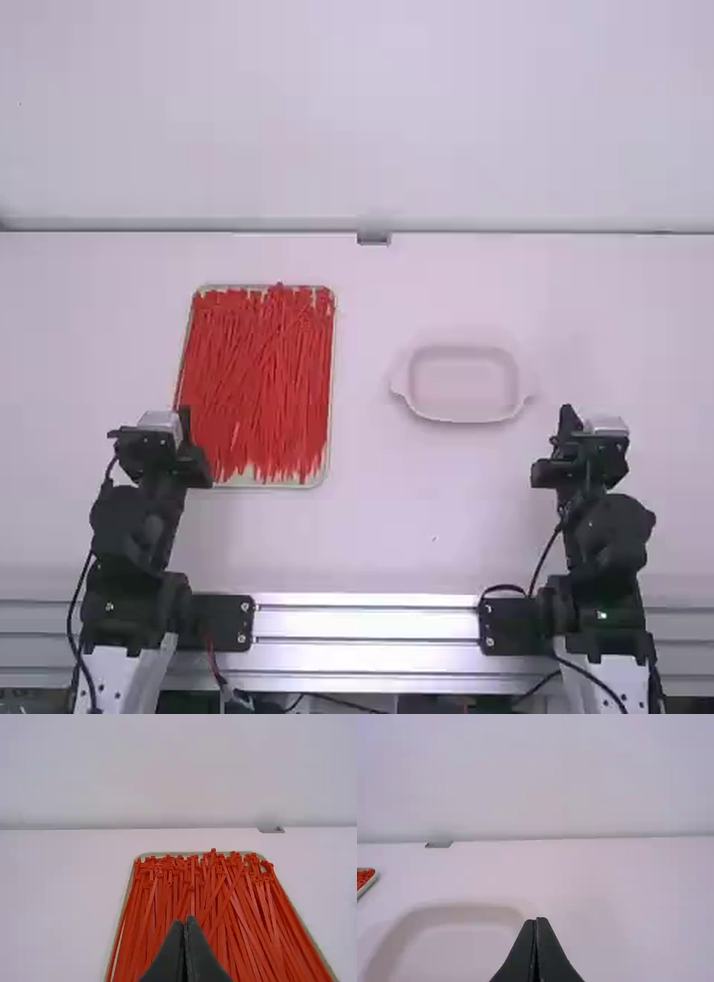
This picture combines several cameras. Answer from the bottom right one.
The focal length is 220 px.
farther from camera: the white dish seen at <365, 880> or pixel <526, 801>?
Pixel <526, 801>
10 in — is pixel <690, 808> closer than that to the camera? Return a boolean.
False
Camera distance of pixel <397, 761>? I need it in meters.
0.499 m
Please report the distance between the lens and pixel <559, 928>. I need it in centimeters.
33.4 cm
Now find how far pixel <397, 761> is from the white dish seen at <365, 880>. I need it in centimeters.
27.6 cm
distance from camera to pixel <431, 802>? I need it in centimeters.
54.9 cm
